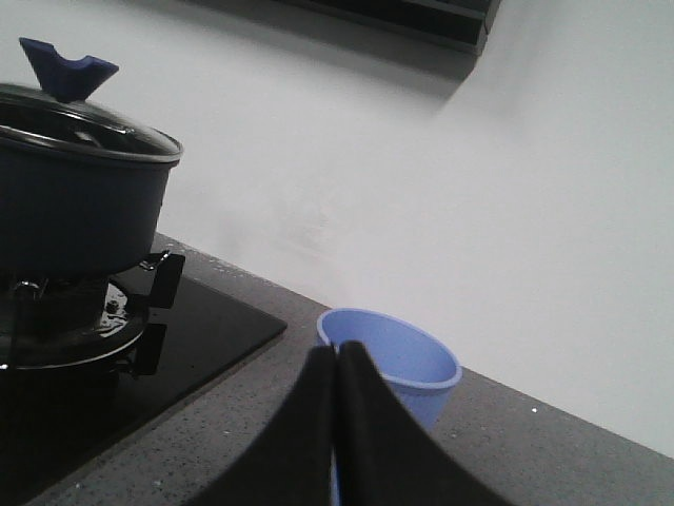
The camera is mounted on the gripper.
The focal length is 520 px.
<question>From where this photo was taken, how far away is the spot at pixel (235, 151)?</question>
<answer>24.0 in</answer>
<question>Estimate the real-world distance between the spot at pixel (466, 454) and the spot at pixel (217, 434).</question>
<answer>7.8 in</answer>
<question>If I'm looking through this camera, how far away is the spot at pixel (289, 200)?</question>
<answer>23.5 in</answer>
<question>Calculate the distance from the spot at pixel (419, 135) to the spot at pixel (289, 200).</question>
<answer>6.5 in</answer>
<question>Of the spot at pixel (466, 454) and the spot at pixel (217, 434), which sits deeper in the scene?</question>
<answer>The spot at pixel (466, 454)</answer>
<question>From the viewpoint of this shot, is the spot at pixel (36, 381) under 20 in away? Reply YES or NO.</question>
<answer>YES</answer>
<question>What's the depth of the spot at pixel (419, 135) in this frame?</question>
<answer>21.1 in</answer>
<question>Camera-to-spot at pixel (79, 413) range?</question>
<answer>12.1 in</answer>
